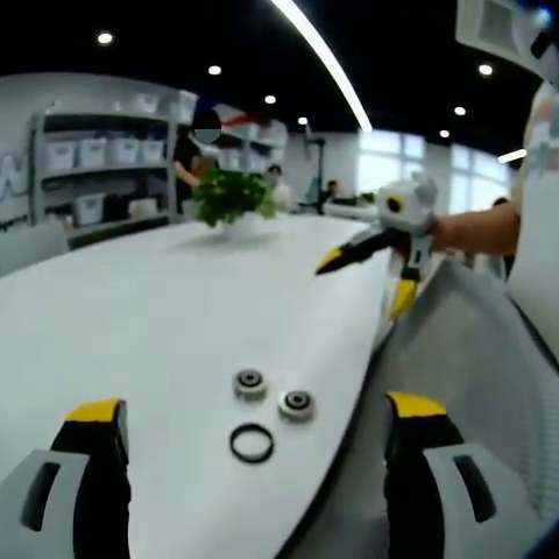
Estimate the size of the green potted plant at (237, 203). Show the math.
Real size: about 31.2 cm
Endpoints: (196, 203), (274, 203)
Size in the image = 274 - 196 = 78 px
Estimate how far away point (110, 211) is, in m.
2.062
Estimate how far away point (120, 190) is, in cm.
238.1
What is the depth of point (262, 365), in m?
0.338
